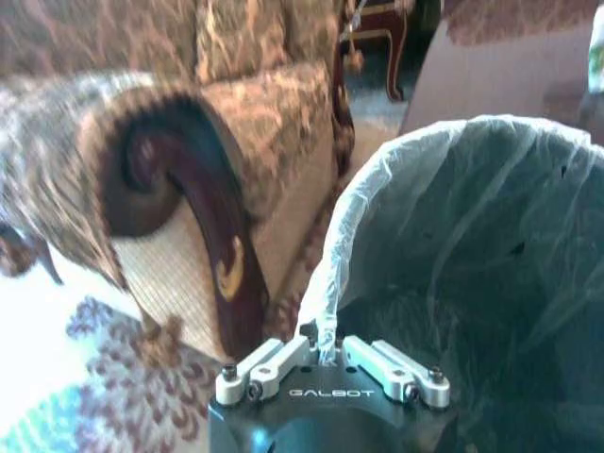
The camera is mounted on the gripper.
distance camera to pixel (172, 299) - 77.3 centimeters
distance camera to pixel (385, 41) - 162.4 centimeters
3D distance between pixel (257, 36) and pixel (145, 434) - 102.4 centimeters
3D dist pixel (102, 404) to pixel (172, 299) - 29.3 centimeters
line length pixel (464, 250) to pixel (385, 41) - 159.8 centimeters
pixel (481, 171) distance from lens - 20.9 centimeters
